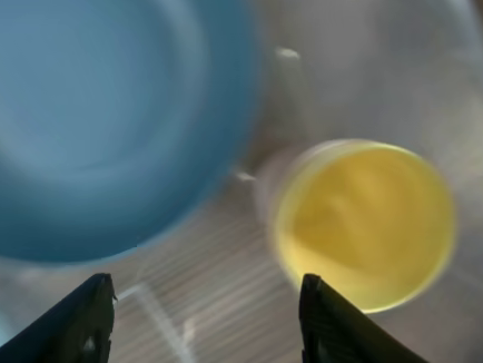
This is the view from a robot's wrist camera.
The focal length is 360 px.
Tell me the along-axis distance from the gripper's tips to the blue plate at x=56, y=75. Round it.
Along where the gripper points, the separation between its tips and the blue plate at x=56, y=75 is 0.15 m.

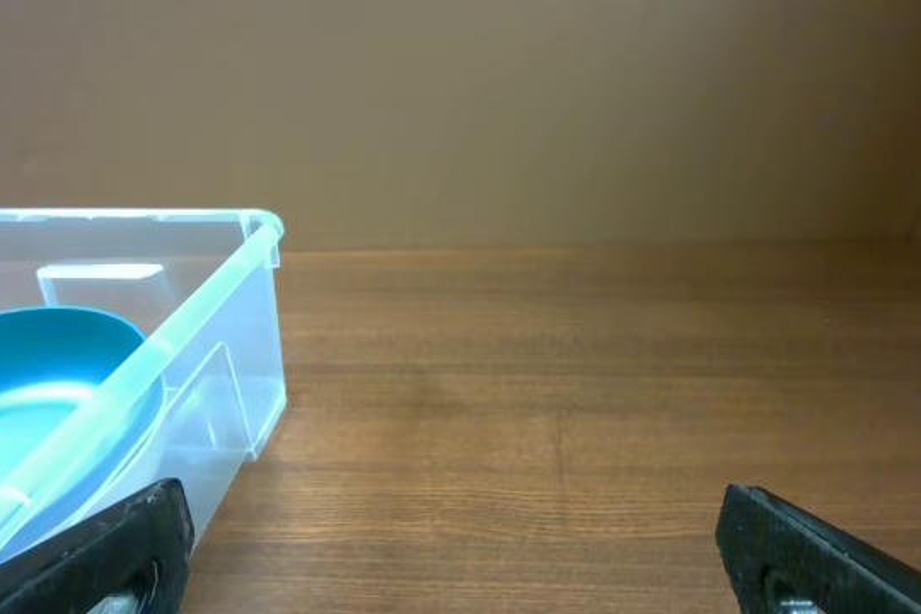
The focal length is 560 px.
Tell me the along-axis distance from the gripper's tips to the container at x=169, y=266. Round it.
Along where the gripper points, the separation between its tips and the container at x=169, y=266 is 0.28 m.

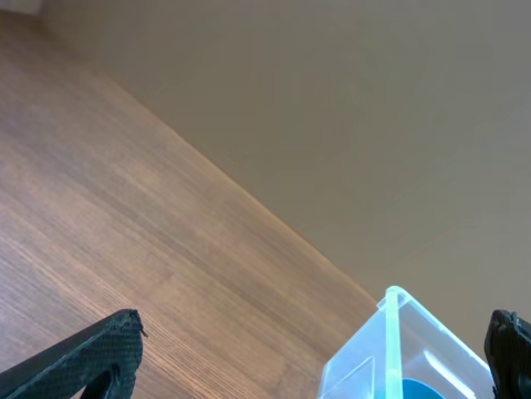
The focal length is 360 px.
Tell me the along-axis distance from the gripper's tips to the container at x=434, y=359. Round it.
Along where the gripper points, the separation between its tips and the container at x=434, y=359 is 0.24 m.

